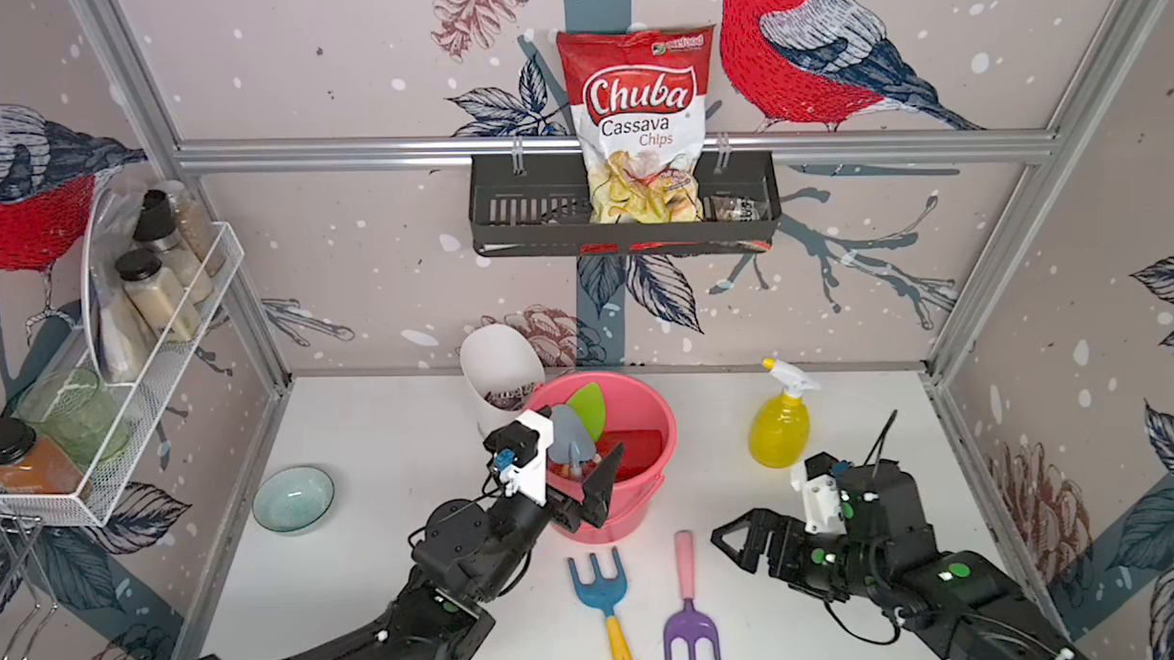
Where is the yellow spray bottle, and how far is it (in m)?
(779, 430), 1.113 m
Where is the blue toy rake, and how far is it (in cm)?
(607, 595), 93.6 cm
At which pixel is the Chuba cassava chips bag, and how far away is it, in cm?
(639, 101), 81.8 cm
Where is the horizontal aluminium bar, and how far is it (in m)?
(468, 156), 0.925 m
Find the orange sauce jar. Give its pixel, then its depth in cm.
(41, 468), 62.3 cm
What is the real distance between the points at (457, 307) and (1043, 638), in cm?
94.6
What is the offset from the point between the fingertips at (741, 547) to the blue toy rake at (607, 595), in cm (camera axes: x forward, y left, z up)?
12.7, 15.1, -8.6
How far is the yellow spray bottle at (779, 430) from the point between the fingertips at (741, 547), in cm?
35.9
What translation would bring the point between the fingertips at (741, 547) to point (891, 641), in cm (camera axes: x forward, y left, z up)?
-15.5, -10.4, -6.1
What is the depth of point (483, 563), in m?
0.613
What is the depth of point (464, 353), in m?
1.032
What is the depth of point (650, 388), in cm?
97.6
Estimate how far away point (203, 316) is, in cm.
84.9
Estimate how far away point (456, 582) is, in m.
0.609
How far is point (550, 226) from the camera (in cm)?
93.3
